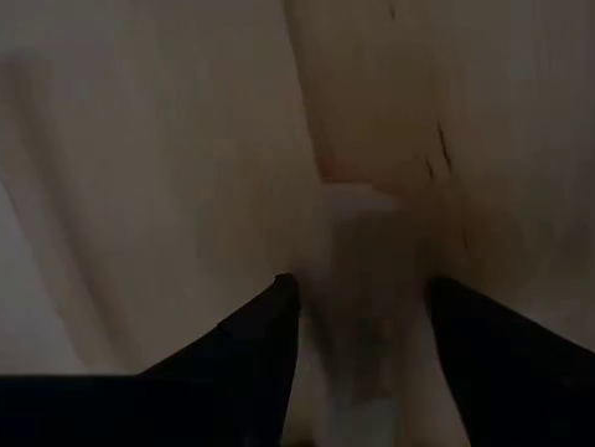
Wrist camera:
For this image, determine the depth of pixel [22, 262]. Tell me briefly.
Approximately 12.7 centimetres.
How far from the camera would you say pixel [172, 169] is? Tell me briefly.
Looks like 10.8 centimetres.
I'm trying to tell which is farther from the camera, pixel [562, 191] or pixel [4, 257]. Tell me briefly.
Looks like pixel [4, 257].
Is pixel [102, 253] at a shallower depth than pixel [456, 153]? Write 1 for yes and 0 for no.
0
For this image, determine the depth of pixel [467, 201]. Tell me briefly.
Roughly 9.4 centimetres.
